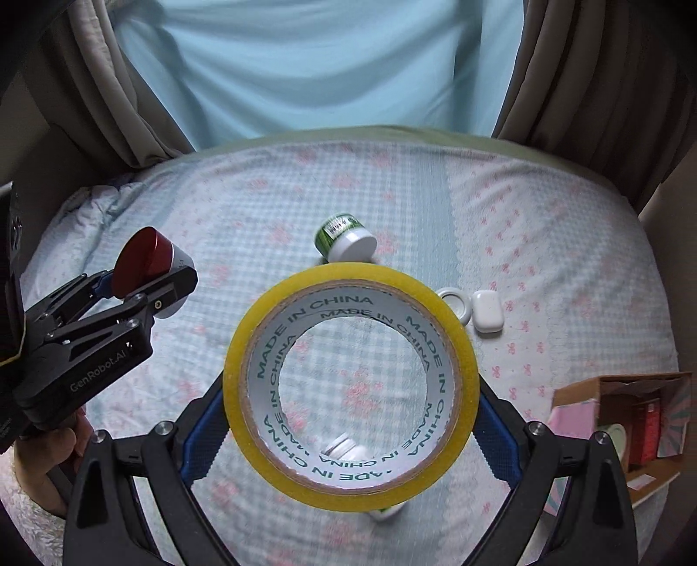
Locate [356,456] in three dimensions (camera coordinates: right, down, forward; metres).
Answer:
(0.008, 0.167, 0.246)

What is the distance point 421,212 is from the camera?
1.353 feet

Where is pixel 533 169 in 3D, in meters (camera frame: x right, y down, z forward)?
(0.394, -0.274, 0.421)

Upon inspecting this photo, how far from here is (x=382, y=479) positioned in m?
0.078

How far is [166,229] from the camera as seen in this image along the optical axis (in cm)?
47.9

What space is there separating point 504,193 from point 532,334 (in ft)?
0.890

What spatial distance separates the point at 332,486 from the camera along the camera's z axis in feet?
0.248

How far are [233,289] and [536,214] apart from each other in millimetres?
545

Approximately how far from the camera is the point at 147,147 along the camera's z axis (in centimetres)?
59.1

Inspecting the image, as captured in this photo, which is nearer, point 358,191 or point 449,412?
point 449,412

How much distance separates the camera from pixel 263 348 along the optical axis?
0.320 feet

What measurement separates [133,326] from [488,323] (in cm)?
35.3

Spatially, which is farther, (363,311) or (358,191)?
(358,191)

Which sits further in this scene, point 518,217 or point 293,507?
point 518,217

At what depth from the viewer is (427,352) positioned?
0.340 ft

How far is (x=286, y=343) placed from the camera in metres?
0.107

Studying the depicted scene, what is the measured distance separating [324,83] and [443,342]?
85.4cm

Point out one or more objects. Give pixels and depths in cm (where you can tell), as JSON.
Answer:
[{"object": "cardboard box", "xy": [580, 388]}, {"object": "tape roll", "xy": [351, 394], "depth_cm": 30.9}]
